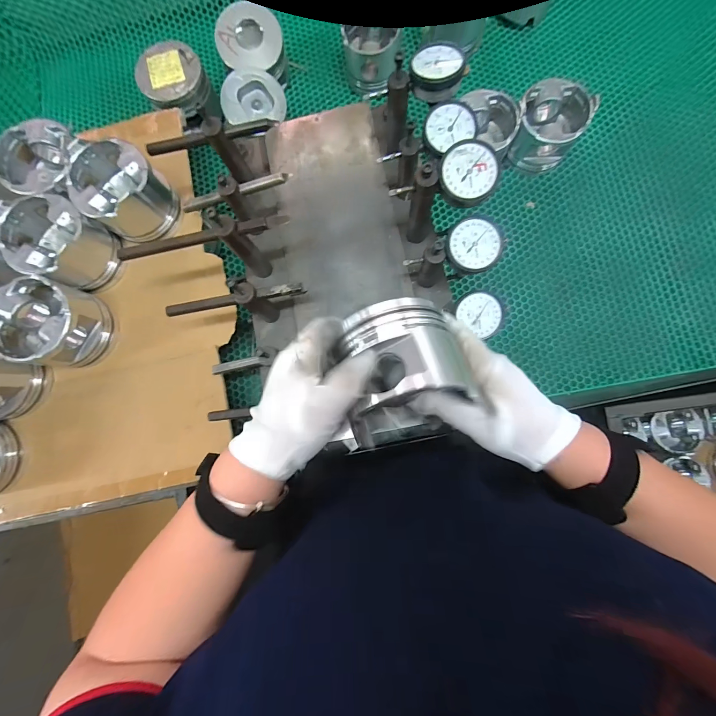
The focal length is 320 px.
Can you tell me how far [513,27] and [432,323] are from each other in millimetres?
683

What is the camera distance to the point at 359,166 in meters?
0.421

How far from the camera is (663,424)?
769mm

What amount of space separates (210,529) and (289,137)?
467 millimetres

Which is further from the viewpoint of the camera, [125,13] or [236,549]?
[125,13]

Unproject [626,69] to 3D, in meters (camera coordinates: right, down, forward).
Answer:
(0.483, -0.519, 0.581)

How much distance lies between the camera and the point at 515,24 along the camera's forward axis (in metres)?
0.578

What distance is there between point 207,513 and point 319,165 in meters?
0.419

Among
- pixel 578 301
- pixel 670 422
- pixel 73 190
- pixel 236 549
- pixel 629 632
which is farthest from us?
pixel 670 422

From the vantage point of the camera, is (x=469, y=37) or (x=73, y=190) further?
(x=469, y=37)

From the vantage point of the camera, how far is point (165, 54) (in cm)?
50.4

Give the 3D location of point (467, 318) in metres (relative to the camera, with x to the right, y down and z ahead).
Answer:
(0.121, -0.044, 0.356)

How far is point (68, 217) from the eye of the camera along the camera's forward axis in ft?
1.291

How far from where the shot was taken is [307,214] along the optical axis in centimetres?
42.4

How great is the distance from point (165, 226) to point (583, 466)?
552 mm

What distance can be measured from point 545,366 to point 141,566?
55.2cm

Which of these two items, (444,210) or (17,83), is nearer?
(444,210)

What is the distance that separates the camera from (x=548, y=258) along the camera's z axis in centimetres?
52.8

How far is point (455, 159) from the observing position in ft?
0.980

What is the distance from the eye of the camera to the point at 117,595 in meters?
0.249

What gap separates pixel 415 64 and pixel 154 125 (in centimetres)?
38.9

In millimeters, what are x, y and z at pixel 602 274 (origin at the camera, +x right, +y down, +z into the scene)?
(397, -136, 524)

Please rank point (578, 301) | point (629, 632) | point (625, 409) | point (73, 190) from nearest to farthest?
point (629, 632), point (73, 190), point (578, 301), point (625, 409)
